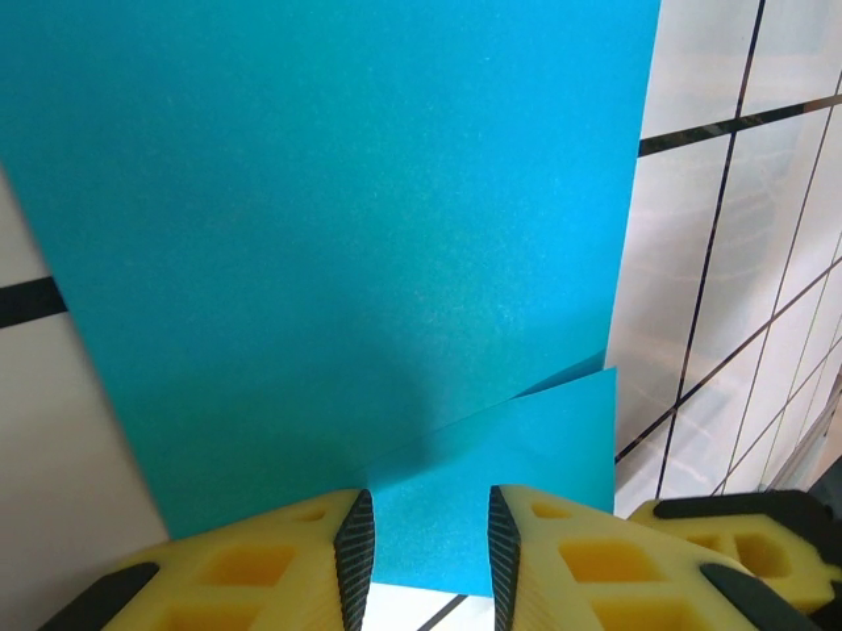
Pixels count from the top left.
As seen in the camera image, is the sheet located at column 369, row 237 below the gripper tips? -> no
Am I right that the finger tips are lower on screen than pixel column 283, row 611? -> no
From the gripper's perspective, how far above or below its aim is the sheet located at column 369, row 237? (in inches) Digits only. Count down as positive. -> -1.9
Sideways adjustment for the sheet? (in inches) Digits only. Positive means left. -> +0.3
